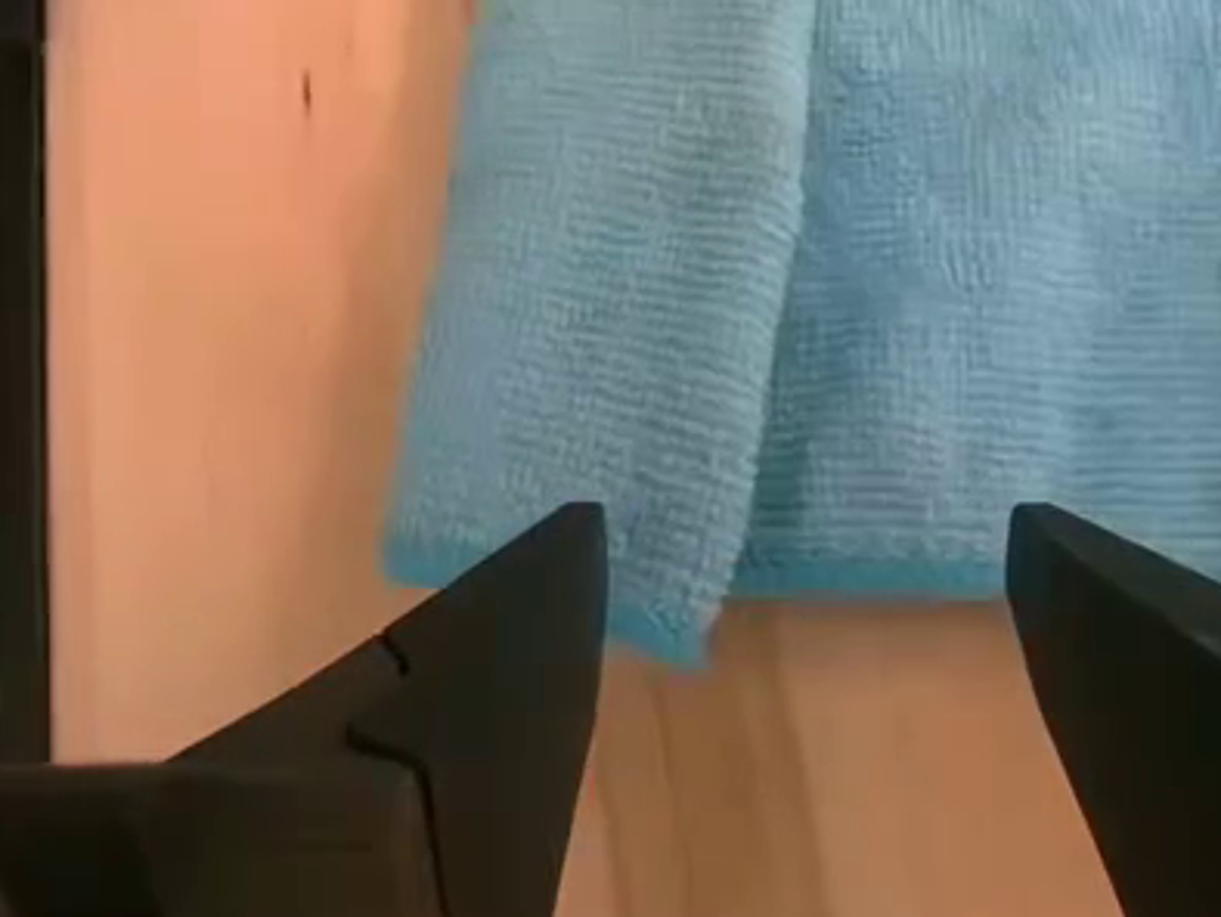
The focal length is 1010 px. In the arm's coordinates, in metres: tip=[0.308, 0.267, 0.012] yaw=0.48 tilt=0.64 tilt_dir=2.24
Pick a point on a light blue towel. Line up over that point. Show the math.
Light blue towel: at (1002, 196)
Going straight down, the gripper lands at: (841, 558)
Error right in the picture ≈ 0.023 m
Error up in the picture ≈ 0.048 m
Picture right, in the arm's axes = (cos(yaw), sin(yaw)) = (cos(0.48), sin(0.48)) = (0.887, 0.462)
Picture up, in the arm's axes = (-sin(yaw), cos(yaw)) = (-0.462, 0.887)
Move = error right × picture right + error up × picture up = 0.023 × (0.887, 0.462) + 0.048 × (-0.462, 0.887) = (-0.002, 0.053) m
Target = tip + move = (0.308, 0.267) + (-0.002, 0.053) = (0.306, 0.320) m
Distance to move = √((-0.002)² + 0.053²) = 0.053 m
Lined up before moving (within 0.02 m)? 0.053 ≥ 0.02, so no
